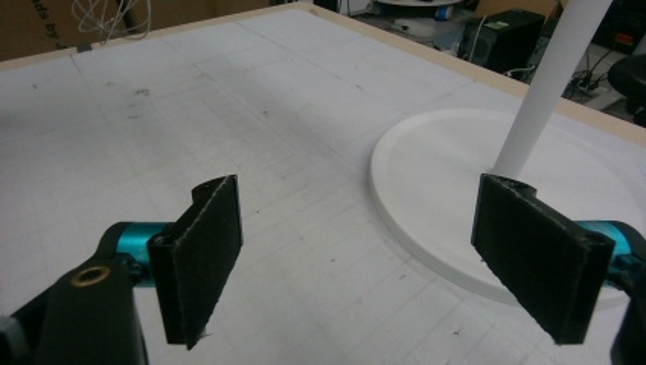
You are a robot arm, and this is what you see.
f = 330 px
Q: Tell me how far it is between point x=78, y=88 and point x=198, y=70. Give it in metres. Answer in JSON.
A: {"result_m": 0.141}
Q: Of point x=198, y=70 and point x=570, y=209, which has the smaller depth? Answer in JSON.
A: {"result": "point x=570, y=209"}
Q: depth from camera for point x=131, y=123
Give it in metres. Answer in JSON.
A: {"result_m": 0.336}
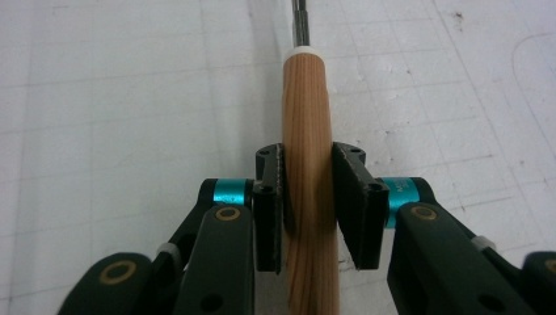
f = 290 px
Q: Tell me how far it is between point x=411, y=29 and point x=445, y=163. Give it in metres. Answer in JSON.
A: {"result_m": 0.073}
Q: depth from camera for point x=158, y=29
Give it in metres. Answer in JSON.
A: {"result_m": 0.131}
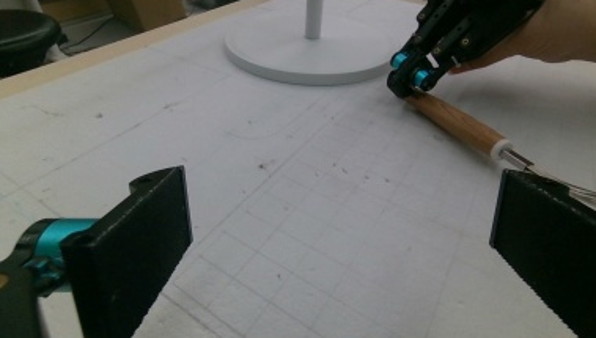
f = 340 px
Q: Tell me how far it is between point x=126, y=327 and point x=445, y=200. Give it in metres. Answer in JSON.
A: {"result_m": 0.205}
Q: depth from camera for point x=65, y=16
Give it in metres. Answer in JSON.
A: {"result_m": 1.975}
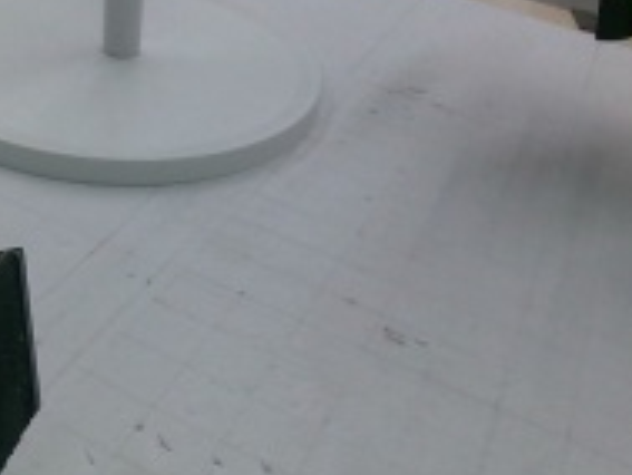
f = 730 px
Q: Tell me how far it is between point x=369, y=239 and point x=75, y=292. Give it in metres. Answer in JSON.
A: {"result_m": 0.121}
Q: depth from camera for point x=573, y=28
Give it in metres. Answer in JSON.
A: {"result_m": 0.567}
